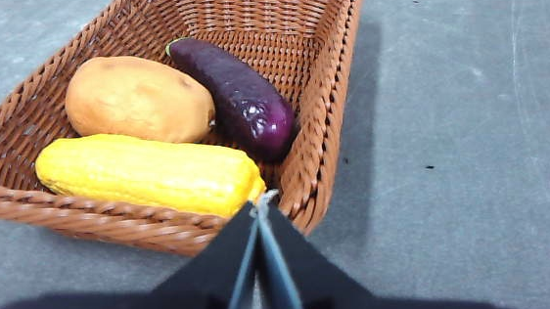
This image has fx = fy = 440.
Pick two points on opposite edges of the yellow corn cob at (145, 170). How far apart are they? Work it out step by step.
True size ≈ 12.8 cm
Opposite edges: (38, 156), (264, 187)
Apparent size = sqrt((264 - 38)^2 + (187 - 156)^2) = 228 px
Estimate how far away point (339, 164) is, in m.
0.29
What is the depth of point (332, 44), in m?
0.30
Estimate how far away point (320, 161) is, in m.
0.20
